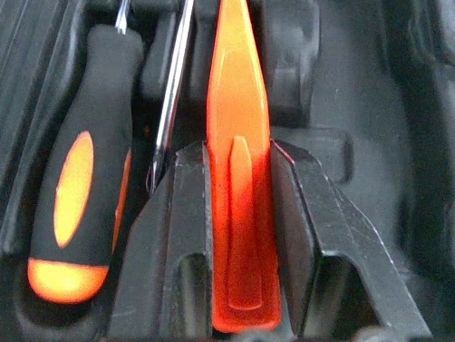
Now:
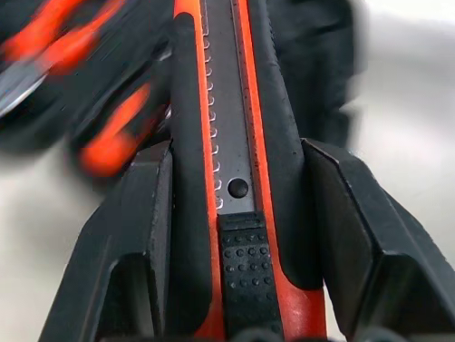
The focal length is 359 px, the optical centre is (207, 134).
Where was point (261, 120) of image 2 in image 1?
moved
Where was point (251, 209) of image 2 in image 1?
moved
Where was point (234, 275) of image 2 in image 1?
moved
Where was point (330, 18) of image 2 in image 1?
out of view
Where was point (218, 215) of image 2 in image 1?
moved
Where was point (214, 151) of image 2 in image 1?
moved
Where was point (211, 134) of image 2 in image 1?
moved
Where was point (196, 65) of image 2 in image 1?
moved
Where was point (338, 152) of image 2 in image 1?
on the gripper
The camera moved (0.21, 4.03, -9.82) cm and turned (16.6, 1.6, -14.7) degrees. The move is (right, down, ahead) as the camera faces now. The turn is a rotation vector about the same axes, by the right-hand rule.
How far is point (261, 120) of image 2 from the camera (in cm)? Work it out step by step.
Match in image 1: it moved, so can't triangulate
Depth by eye ≈ 9.0 cm
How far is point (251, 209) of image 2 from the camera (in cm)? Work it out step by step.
Match in image 1: it moved, so can't triangulate
Depth by eye ≈ 7.9 cm
